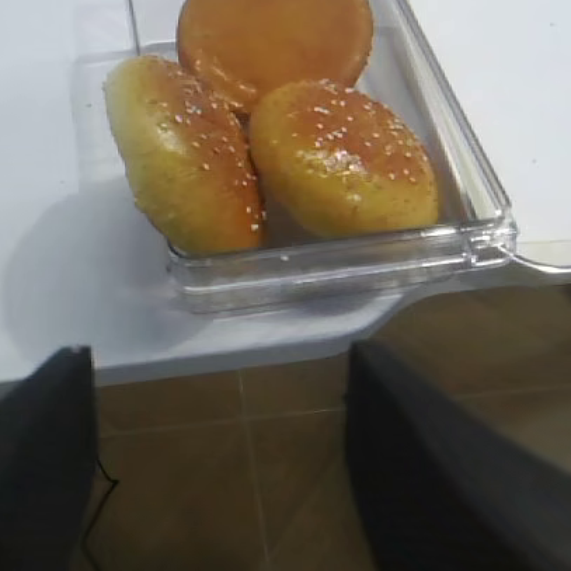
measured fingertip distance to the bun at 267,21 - 25.4 centimeters.
